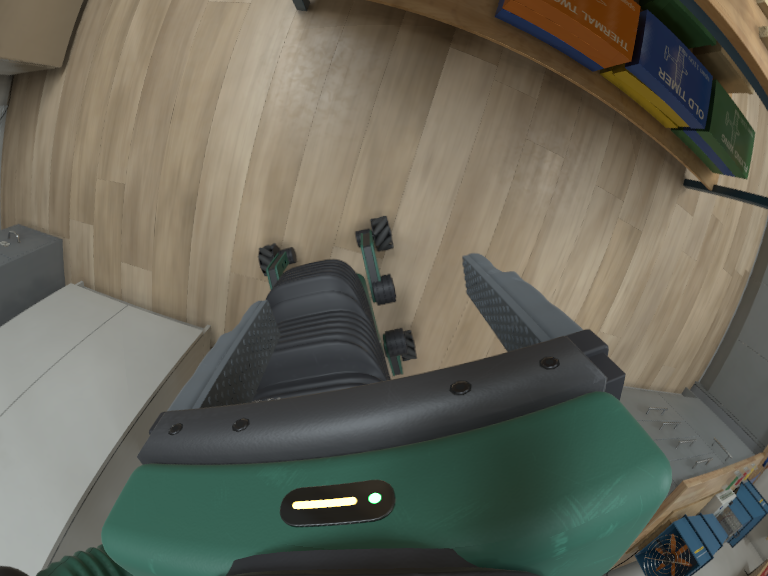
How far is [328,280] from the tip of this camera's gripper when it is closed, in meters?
0.583

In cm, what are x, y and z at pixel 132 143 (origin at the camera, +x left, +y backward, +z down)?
(102.3, -100.3, -58.8)

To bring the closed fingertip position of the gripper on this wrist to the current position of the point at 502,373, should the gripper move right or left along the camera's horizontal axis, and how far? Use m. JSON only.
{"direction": "right", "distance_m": 0.035}

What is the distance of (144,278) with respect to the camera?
3.983ft

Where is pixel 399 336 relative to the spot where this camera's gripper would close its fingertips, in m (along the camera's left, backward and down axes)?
(-0.059, -0.877, 0.150)

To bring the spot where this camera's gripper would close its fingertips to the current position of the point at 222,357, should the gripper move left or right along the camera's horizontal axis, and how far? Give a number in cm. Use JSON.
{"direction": "left", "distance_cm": 5.7}

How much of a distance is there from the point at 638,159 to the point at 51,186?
2778 mm

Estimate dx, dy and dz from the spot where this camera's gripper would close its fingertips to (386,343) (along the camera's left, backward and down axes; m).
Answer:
(-0.017, -0.880, 0.173)

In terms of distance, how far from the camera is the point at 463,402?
6.2 cm

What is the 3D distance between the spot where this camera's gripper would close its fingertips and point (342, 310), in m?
0.578

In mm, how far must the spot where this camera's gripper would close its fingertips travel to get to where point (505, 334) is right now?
83

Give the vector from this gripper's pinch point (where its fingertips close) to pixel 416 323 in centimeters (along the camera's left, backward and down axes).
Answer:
(-14.1, -116.4, 13.9)

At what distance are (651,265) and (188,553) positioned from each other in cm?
188.9

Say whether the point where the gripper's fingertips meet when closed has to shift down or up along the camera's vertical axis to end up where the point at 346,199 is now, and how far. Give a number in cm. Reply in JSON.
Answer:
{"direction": "up", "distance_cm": 31.9}

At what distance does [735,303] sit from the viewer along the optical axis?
1.464m

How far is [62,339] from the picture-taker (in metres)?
0.813

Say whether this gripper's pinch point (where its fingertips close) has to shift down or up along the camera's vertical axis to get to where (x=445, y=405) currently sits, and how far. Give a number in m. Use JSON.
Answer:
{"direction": "down", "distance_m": 0.018}

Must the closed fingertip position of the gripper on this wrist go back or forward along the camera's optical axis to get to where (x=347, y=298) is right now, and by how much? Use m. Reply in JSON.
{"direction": "forward", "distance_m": 0.572}

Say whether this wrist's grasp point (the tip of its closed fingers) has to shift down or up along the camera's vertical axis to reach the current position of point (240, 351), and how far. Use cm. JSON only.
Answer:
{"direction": "down", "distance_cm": 2.2}

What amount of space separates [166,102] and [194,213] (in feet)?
1.550
